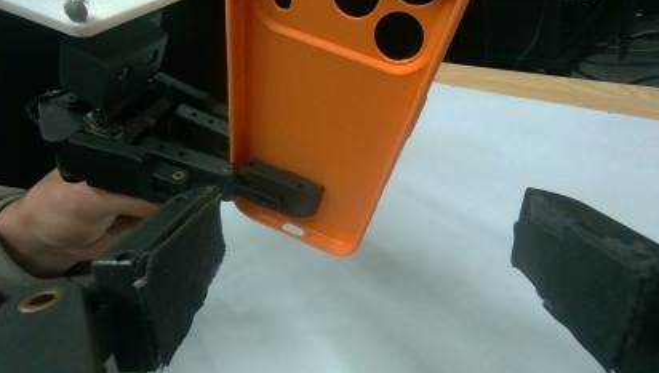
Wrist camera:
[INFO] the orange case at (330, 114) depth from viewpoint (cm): 14
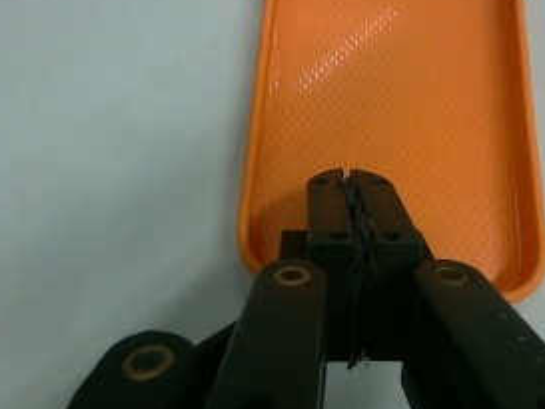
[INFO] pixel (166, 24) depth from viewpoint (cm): 14
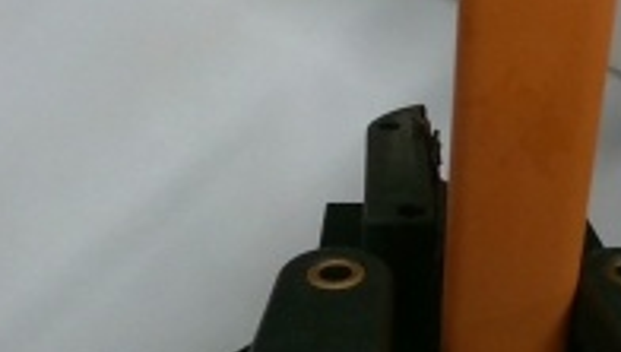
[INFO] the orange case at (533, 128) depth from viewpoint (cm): 6
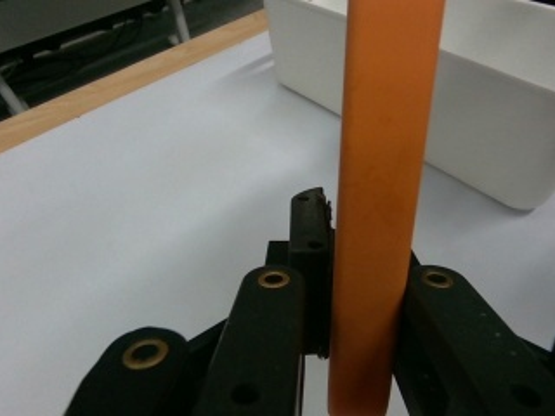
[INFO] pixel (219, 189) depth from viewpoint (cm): 29
